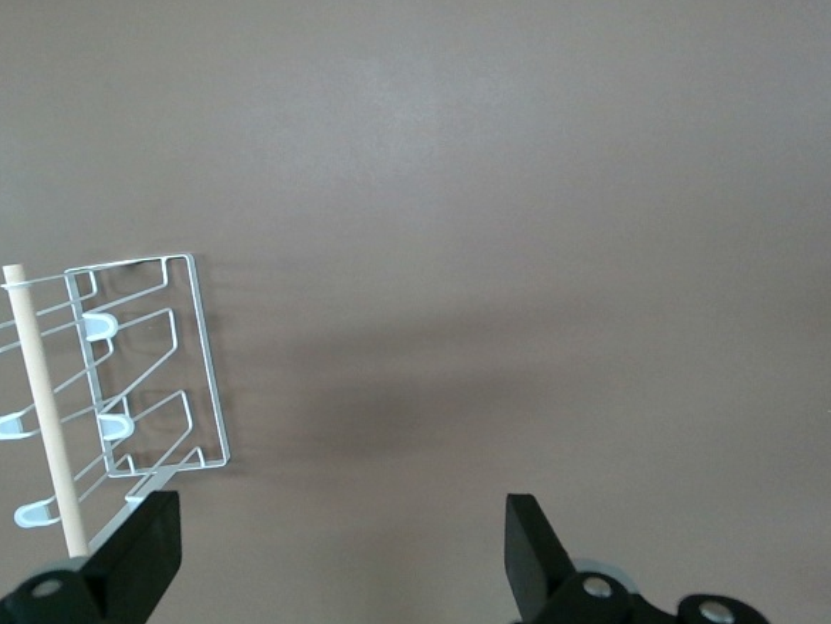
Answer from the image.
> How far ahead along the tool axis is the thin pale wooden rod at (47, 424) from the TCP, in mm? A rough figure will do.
242 millimetres.
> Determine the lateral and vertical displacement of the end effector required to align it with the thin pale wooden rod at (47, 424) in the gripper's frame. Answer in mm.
Left 241 millimetres and down 58 millimetres.
